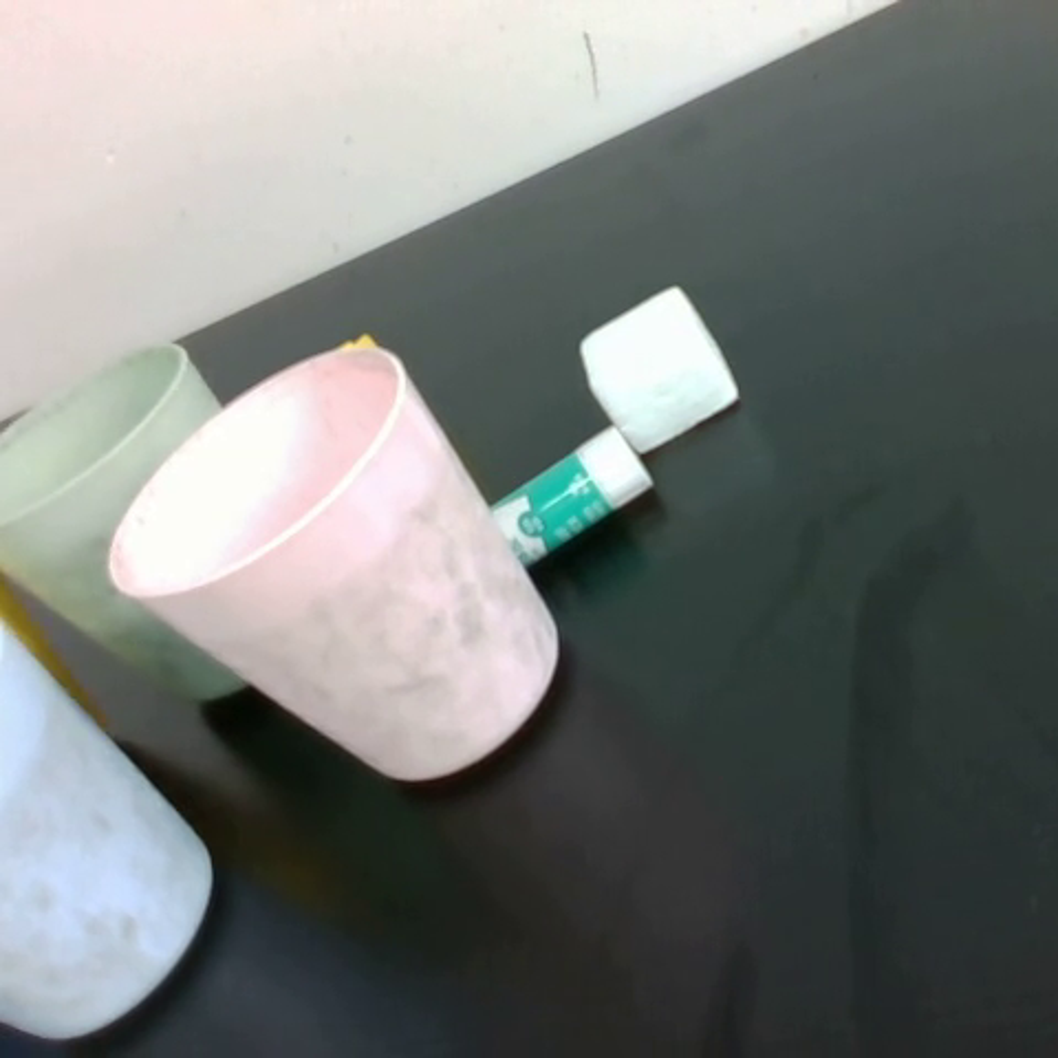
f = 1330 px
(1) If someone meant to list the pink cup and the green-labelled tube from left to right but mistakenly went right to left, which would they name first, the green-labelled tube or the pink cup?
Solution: the green-labelled tube
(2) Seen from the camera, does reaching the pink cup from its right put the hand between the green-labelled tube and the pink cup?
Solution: yes
